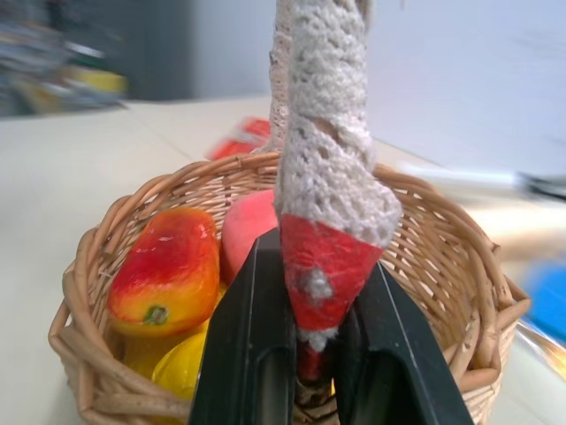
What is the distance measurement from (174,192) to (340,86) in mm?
182

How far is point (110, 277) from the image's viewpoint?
176 millimetres

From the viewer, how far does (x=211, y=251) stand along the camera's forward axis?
0.596ft

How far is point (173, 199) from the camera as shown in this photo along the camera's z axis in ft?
0.73

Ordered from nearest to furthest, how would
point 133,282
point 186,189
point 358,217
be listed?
point 358,217, point 133,282, point 186,189

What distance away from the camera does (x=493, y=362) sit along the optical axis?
106mm

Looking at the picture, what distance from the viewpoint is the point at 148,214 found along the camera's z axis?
0.666 feet

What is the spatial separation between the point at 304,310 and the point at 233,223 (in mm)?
136

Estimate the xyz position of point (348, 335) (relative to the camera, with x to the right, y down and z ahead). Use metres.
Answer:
(0.012, 0.022, 0.061)

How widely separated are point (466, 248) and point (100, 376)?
0.17 m

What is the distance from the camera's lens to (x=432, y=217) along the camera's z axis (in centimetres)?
19.2

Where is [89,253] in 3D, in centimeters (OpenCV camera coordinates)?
(-8.2, 1.8, 15.0)

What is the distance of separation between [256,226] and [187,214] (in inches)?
1.52

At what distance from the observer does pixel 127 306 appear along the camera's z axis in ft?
0.48

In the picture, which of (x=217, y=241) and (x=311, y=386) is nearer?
(x=311, y=386)

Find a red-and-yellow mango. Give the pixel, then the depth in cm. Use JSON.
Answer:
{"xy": [167, 266], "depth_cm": 16.0}

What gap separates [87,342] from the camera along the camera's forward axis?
0.10m

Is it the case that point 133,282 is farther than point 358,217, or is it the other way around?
point 133,282
